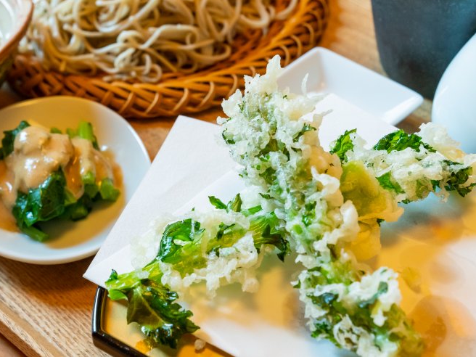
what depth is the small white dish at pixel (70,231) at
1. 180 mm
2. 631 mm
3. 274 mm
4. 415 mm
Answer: 4
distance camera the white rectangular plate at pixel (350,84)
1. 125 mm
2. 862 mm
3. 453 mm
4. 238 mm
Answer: 3
